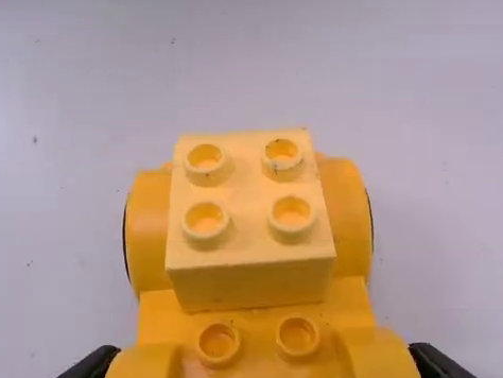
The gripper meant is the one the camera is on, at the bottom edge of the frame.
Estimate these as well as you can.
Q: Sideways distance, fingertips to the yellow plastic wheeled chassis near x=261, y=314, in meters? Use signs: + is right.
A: -0.001
